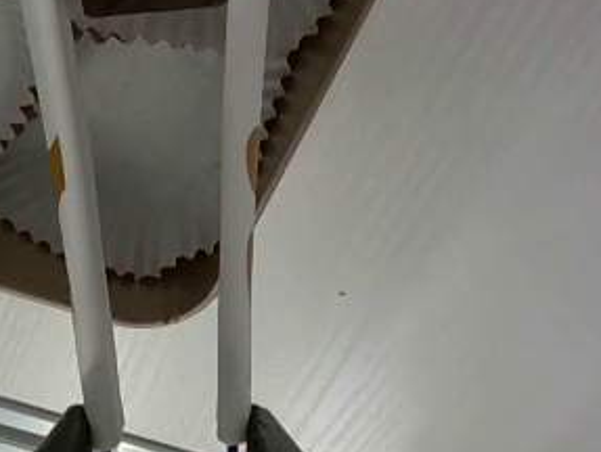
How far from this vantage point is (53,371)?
0.28m

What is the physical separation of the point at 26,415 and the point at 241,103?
0.21 m

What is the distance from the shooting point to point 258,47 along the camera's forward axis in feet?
0.42

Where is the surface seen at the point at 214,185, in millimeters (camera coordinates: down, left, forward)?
(-10, 22, 212)

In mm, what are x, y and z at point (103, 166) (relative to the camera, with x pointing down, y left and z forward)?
(-15, 51, 208)

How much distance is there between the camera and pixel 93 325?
0.12m

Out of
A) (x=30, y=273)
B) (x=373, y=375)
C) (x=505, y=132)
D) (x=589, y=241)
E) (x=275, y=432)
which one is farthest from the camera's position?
(x=373, y=375)

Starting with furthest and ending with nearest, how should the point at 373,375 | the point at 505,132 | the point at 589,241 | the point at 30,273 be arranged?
1. the point at 373,375
2. the point at 589,241
3. the point at 505,132
4. the point at 30,273

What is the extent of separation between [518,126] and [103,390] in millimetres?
155

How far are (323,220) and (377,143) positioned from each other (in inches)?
1.15

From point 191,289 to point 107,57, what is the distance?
0.194ft

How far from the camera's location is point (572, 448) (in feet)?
1.05

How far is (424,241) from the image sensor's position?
26.0 centimetres

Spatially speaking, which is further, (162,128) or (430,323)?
(430,323)

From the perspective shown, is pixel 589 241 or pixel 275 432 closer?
pixel 275 432

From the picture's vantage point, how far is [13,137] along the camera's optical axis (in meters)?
0.19

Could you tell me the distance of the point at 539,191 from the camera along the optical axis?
253mm

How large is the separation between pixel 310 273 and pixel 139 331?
0.200 feet

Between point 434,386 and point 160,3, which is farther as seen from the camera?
point 434,386

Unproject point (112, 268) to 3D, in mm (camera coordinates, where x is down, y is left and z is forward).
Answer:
(11, 49, 209)

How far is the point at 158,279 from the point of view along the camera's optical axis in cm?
21.1

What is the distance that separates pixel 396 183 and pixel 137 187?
7.8 centimetres

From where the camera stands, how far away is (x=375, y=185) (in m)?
0.25
